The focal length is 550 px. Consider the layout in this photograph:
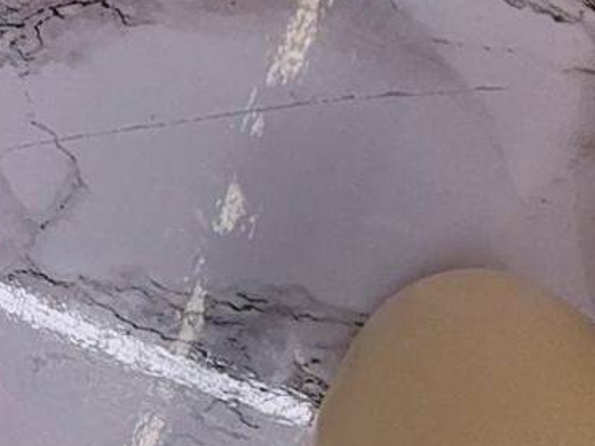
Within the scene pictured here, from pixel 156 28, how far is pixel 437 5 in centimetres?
6.9

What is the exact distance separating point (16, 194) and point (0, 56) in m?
0.038

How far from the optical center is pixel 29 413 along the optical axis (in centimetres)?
14.6

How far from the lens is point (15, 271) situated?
13.8 centimetres

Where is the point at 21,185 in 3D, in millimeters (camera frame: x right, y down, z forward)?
(-73, -11, 134)

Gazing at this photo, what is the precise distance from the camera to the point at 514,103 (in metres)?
0.131

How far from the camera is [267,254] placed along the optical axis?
0.452 feet

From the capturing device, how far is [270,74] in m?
0.130

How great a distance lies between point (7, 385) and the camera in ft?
0.475

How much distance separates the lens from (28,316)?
0.462ft

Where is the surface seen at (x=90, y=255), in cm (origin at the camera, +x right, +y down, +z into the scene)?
(-5.4, 0.8, 13.8)

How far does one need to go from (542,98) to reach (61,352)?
146 mm

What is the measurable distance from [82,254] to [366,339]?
0.249 feet

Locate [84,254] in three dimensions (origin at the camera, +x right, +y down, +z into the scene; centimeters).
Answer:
(-5.6, 0.8, 13.8)

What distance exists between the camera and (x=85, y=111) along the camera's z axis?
0.131 meters

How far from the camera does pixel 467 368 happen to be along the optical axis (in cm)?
7.8

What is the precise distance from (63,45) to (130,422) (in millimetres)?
105
